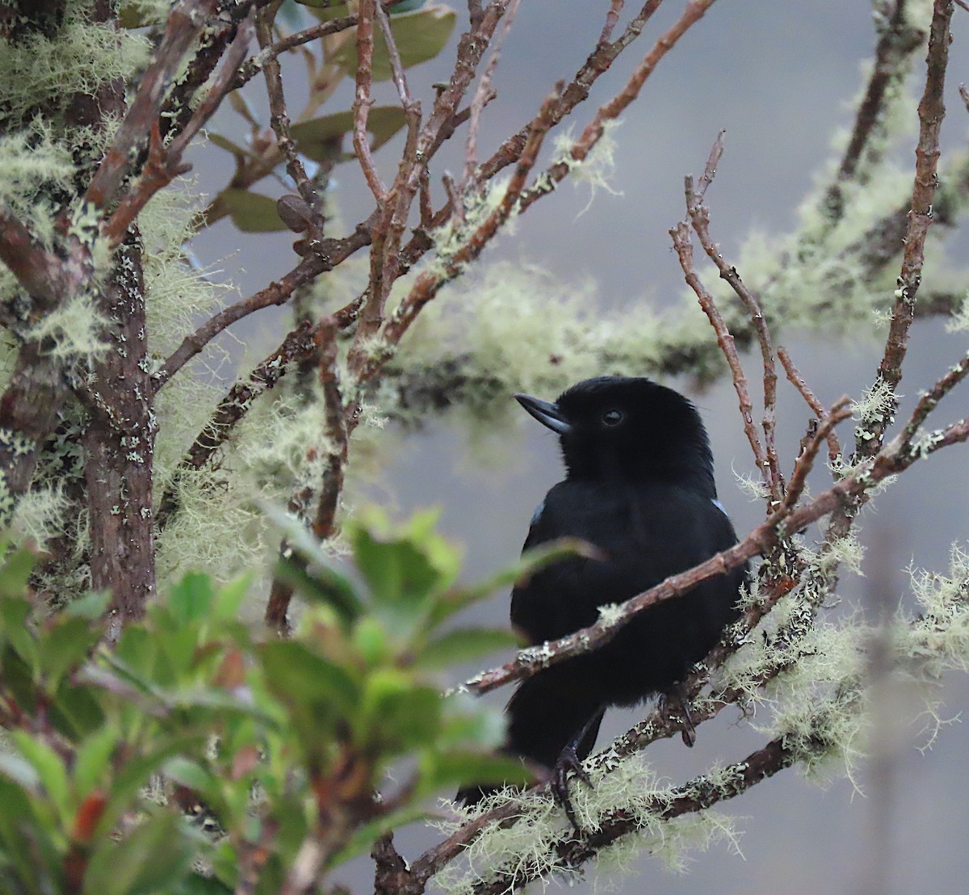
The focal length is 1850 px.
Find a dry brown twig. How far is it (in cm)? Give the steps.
Location: (756, 317)
Edge pixels: (718, 134), (782, 497)
Size in the image = √((782 − 718)² + (497 − 134)²) = 369 px
Actual size ≈ 8.4 cm
Distance from the camera = focal length × actual size ÷ size in the image = 1850 × 8.4 ÷ 369 = 42.1 cm
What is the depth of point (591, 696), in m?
0.52
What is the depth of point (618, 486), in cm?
53.1
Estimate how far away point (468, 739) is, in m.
0.27
